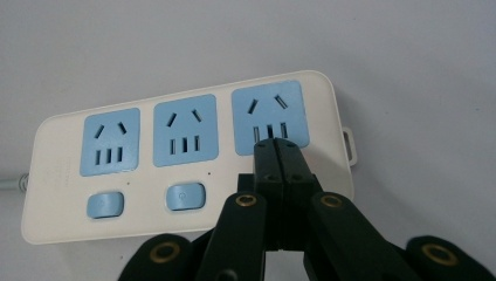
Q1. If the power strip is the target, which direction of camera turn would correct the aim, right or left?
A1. Left.

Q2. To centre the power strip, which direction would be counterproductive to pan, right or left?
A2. Right.

